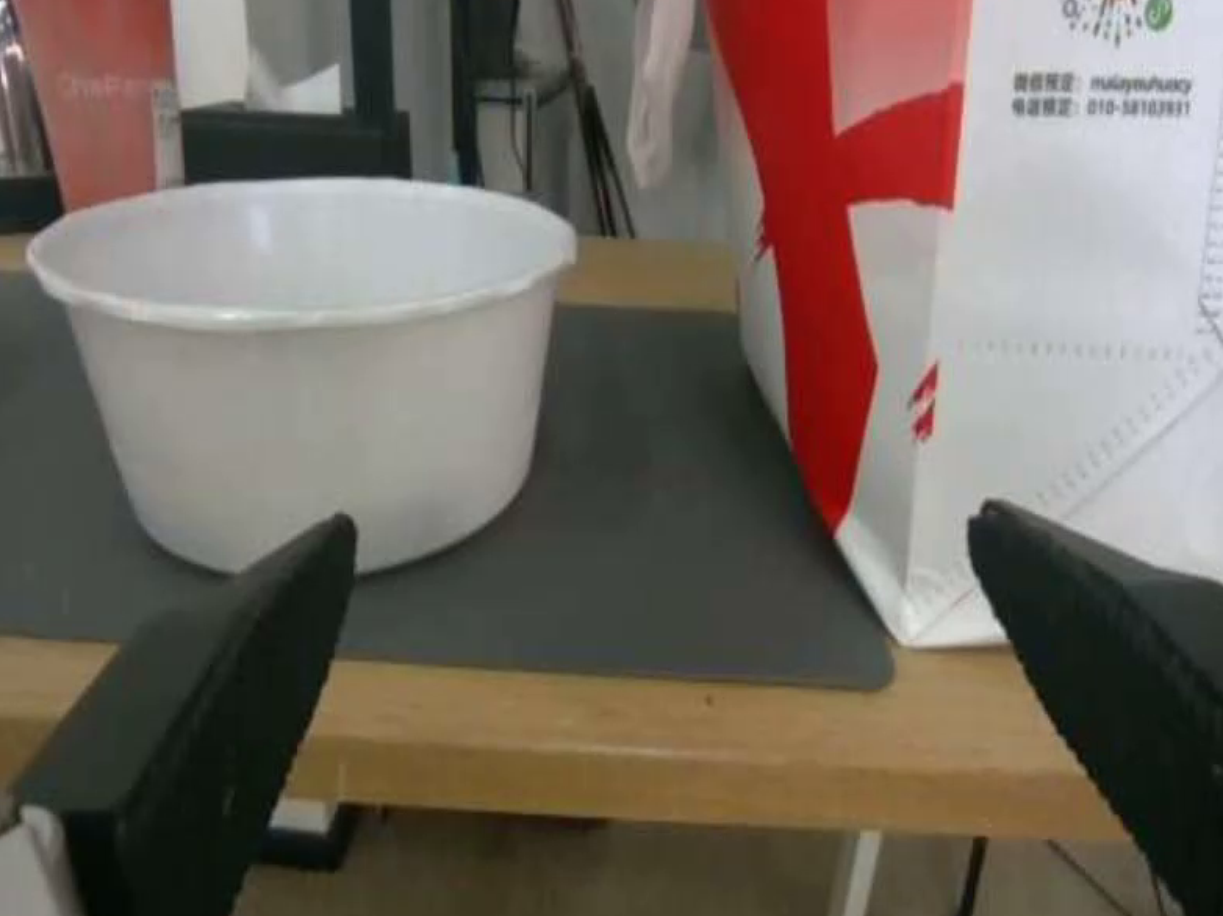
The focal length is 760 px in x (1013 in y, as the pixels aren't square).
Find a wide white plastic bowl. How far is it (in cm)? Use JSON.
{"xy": [313, 347], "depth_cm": 26.2}
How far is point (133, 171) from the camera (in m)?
0.450
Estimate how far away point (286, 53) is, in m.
0.893
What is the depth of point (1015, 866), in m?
1.321
